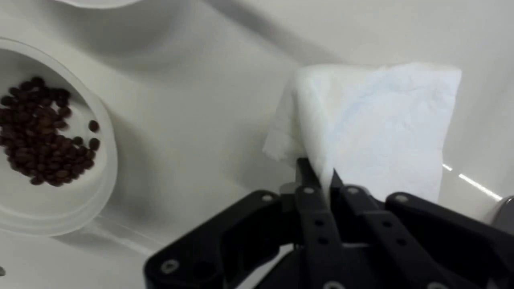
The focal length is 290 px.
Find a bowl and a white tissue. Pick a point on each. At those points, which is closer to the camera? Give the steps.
Bowl: pixel (45, 210), depth ≈ 26.2 cm
White tissue: pixel (363, 117), depth ≈ 16.4 cm
Comparison: 16.4 < 26.2
Closer: white tissue
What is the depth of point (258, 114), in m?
0.264
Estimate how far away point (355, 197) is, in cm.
12.2
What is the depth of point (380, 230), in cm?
9.4
